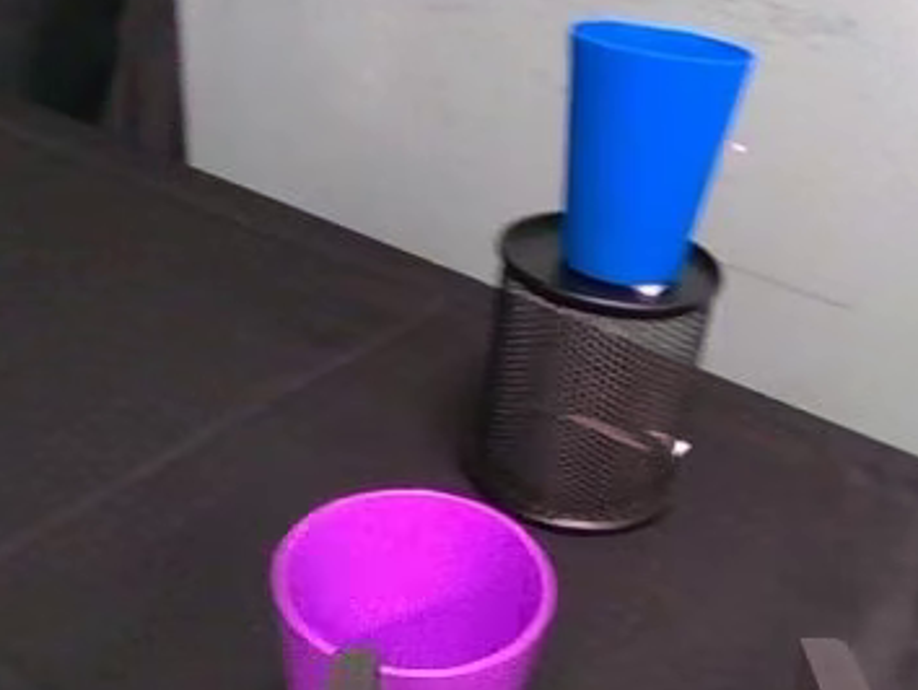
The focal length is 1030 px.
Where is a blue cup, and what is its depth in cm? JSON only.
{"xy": [657, 89], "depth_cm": 32.3}
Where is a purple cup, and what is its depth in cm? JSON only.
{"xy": [426, 579], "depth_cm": 26.9}
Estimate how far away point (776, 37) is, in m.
0.708
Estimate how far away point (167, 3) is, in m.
1.023
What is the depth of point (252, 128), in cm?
103.6
